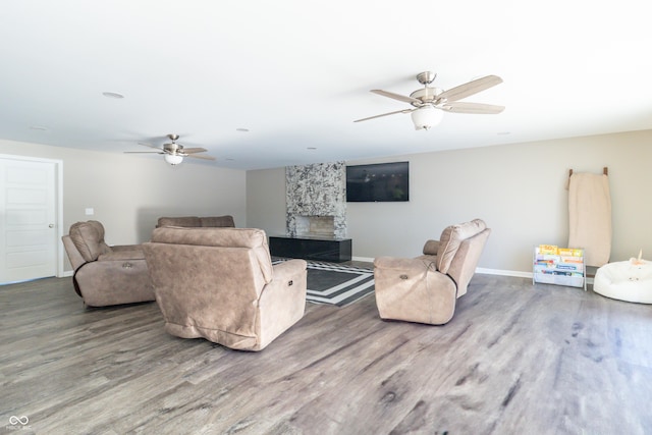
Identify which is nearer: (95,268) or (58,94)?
(58,94)

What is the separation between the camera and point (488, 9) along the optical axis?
185 centimetres

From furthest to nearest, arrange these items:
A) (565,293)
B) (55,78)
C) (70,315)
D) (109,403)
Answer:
(565,293)
(70,315)
(55,78)
(109,403)

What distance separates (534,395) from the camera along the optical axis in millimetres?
2037

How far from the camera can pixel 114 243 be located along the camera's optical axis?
20.9 feet

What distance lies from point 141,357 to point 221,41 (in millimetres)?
2427

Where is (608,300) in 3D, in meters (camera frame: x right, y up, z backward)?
(3.61, -1.05, -4.19)

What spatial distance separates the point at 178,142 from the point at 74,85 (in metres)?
2.41

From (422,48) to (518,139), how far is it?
12.5 feet

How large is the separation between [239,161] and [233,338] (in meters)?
5.41

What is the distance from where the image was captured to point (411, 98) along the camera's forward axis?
2.76 meters

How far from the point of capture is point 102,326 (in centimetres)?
323

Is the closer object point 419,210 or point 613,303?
point 613,303

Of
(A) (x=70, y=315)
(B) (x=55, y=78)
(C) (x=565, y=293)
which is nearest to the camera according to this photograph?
(B) (x=55, y=78)

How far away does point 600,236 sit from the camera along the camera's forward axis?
15.9 ft

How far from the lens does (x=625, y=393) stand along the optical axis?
2.05m

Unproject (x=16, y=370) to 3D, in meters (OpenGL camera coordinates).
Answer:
(-2.23, -1.10, -2.37)

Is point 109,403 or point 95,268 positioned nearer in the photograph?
point 109,403

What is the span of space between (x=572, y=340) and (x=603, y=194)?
3109 mm

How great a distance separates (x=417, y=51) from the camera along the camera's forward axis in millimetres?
2340

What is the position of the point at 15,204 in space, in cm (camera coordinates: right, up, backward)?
(-499, 21, -527)

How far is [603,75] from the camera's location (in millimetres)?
2744

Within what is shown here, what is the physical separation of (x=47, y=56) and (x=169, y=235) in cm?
155
